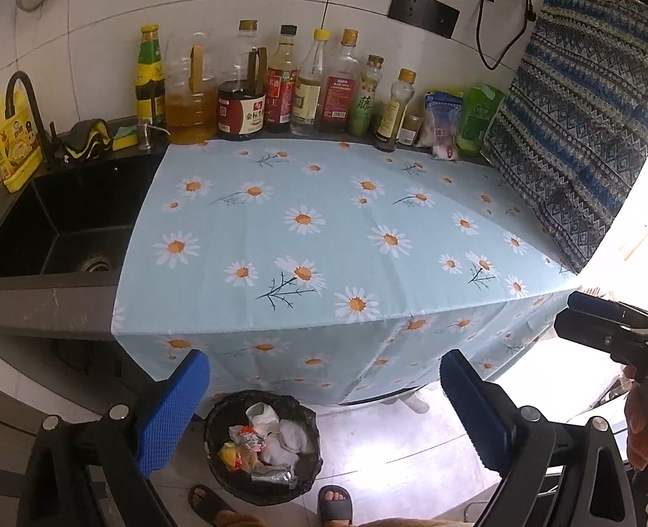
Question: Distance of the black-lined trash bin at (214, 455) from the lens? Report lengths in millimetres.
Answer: About 466 millimetres.

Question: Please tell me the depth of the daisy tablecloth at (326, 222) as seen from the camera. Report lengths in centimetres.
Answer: About 42.0 centimetres.

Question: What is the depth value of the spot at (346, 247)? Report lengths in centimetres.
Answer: About 39.4 centimetres.

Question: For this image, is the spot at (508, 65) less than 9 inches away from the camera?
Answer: No.

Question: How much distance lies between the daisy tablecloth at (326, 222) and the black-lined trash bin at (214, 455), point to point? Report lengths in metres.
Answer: About 0.511 metres.

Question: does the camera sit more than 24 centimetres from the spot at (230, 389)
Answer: Yes.

